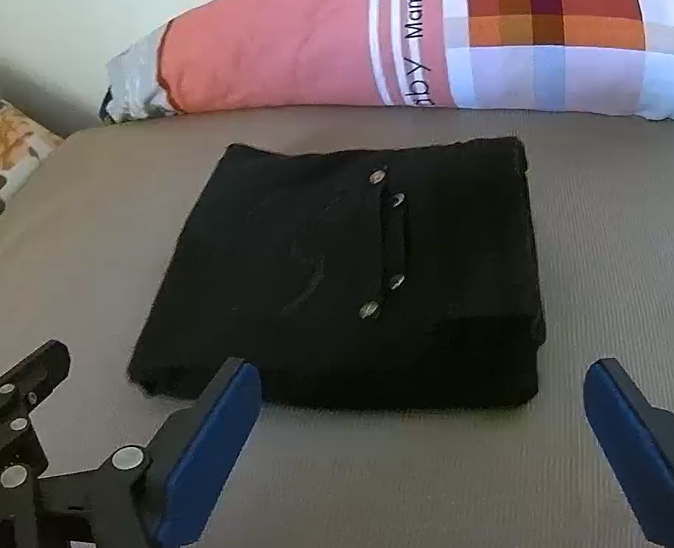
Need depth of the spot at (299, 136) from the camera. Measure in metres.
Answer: 0.470 metres
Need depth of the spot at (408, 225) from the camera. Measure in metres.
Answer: 0.297 metres
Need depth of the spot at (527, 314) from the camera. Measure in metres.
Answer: 0.215 metres
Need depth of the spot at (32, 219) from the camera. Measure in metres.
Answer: 0.493 metres
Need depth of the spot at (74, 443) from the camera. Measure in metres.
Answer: 0.283 metres
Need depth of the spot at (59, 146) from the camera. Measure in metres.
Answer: 0.616 metres
